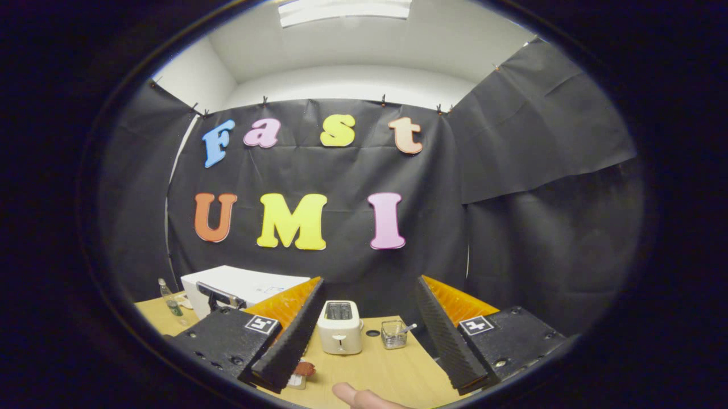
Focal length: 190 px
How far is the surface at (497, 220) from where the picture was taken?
It's about 0.659 meters away.
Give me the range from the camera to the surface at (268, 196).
0.836 meters or so.
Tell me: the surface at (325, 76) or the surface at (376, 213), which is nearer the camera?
It looks like the surface at (376, 213) is nearer.
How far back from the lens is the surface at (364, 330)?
Looks like 0.571 meters.
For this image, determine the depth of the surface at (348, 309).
0.519 meters, roughly.
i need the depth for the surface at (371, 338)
Looks like 0.507 meters.
